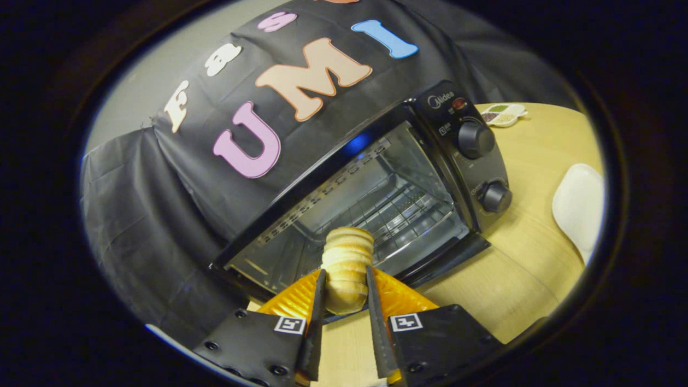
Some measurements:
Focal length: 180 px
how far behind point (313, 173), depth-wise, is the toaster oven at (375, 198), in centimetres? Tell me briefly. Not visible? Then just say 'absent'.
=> The toaster oven at (375, 198) is farther from the camera than point (313, 173) by 21.9 cm.
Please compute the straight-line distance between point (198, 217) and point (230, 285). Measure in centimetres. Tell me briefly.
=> Measured point to point, point (198, 217) and point (230, 285) are 78.8 cm apart.
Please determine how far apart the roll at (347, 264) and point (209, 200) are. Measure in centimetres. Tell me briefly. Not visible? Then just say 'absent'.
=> The distance separating the roll at (347, 264) and point (209, 200) is roughly 90.2 cm.
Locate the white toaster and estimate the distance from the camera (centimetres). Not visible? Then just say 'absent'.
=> absent
